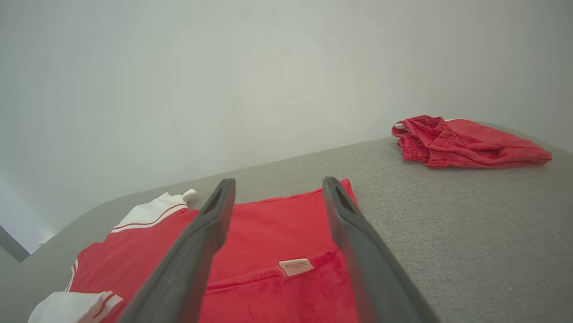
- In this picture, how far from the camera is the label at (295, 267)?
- 20.2 cm
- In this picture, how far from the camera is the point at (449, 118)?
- 58.6 cm
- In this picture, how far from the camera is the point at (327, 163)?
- 42.2 cm
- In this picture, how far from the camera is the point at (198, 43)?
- 56.7 cm
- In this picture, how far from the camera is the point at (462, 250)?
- 20.0 cm
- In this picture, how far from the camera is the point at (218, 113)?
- 64.2 cm
